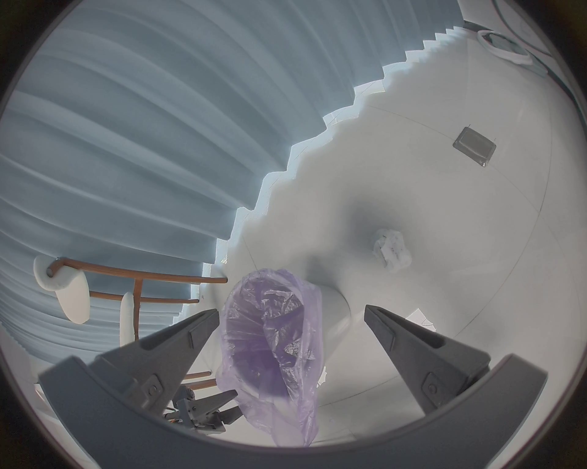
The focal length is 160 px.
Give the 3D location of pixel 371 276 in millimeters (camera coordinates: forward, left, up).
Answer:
(376, -202, -106)

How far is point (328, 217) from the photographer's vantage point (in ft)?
1.616

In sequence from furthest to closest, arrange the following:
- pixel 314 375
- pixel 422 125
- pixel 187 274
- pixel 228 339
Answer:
pixel 187 274 → pixel 422 125 → pixel 228 339 → pixel 314 375

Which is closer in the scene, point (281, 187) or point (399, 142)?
point (399, 142)

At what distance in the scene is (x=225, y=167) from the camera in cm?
53.0

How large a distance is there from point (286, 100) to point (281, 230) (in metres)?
0.462

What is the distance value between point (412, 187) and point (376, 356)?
45.3 centimetres

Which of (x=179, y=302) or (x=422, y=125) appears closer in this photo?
(x=422, y=125)

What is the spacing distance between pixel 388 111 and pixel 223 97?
570 mm

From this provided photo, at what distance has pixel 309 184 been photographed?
1.871 ft

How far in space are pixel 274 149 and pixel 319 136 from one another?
0.221m

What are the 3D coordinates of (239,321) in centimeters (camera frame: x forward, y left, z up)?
(32.0, 12.1, -19.3)

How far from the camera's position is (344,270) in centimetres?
42.1

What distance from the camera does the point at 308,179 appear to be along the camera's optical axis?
1.904 ft

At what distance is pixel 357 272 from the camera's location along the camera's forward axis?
0.399 meters

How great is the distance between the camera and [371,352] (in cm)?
31.9

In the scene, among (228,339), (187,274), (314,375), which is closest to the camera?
(314,375)

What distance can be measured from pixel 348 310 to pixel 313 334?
9.45 inches

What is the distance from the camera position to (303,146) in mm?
641

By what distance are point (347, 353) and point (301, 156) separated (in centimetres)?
72.5

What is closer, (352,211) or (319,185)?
(352,211)

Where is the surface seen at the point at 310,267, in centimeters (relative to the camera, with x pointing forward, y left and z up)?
(48.4, -5.6, -10.0)

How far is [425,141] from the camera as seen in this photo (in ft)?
1.149
